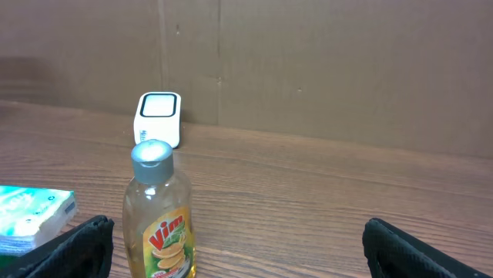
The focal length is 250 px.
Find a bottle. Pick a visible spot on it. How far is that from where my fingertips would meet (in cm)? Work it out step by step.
Where the fingertips would meet: at (243, 230), depth ≈ 9.5 cm
Bottle: at (158, 230), depth ≈ 20.5 cm
Ahead = object depth - fingertip depth = 20.5 - 9.5 = 11.0 cm
Right of the fingertips ≈ -7.1 cm
Down from the fingertips ≈ 4.1 cm
Straight-line distance = √(ahead² + right² + down²) = √(11.0² + (-7.1)² + 4.1²) = 13.7 cm
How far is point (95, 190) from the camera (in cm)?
39.3
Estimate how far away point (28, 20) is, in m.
0.64
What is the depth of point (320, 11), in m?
0.51
